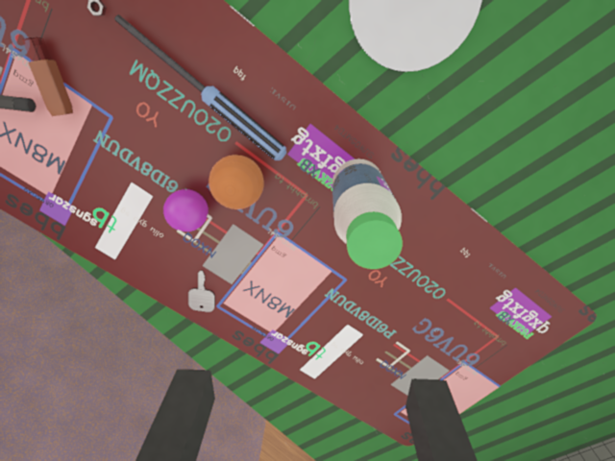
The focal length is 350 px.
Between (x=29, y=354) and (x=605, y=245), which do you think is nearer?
(x=605, y=245)

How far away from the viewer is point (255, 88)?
26.6 centimetres

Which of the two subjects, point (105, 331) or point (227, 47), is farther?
point (105, 331)

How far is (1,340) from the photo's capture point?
52.9 centimetres

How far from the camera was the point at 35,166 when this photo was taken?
0.989 ft

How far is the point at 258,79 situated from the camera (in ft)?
0.864

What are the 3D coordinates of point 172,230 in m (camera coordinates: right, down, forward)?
(-0.125, 0.000, 0.321)

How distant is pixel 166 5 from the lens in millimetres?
246

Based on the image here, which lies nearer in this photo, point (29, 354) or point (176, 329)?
point (176, 329)

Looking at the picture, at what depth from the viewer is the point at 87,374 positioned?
60.2 cm

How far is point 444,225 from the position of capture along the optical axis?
0.306 meters

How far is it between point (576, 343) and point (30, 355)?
29.36 inches

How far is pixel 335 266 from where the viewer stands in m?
0.329

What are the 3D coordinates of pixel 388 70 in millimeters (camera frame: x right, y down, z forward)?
(61, -120, 258)

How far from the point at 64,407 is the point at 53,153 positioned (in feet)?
1.500

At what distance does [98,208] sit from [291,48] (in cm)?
22.1

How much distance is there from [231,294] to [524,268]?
0.281 meters

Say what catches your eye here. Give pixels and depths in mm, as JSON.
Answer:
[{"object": "nut", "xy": [92, 8], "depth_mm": 247}, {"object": "key", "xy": [202, 296], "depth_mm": 347}, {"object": "plug", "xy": [47, 77], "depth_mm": 259}, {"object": "ball", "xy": [235, 181], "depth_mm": 255}, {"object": "screwdriver", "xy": [217, 101], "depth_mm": 258}, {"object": "bottle", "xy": [366, 214], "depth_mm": 194}]
